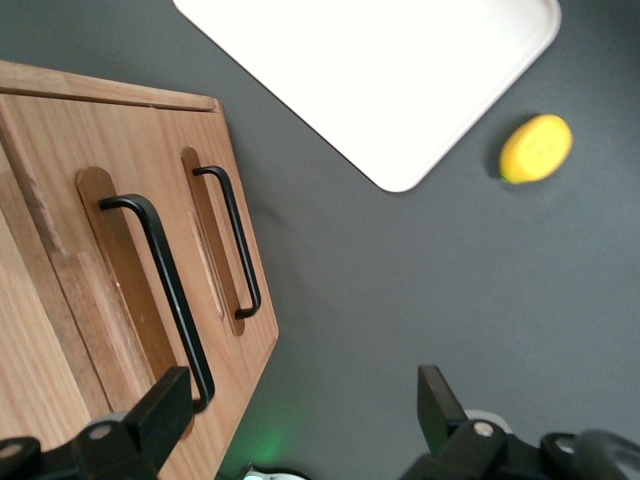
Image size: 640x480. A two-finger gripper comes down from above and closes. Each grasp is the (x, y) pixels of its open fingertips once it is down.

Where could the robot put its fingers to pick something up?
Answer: [[499, 130], [559, 171]]

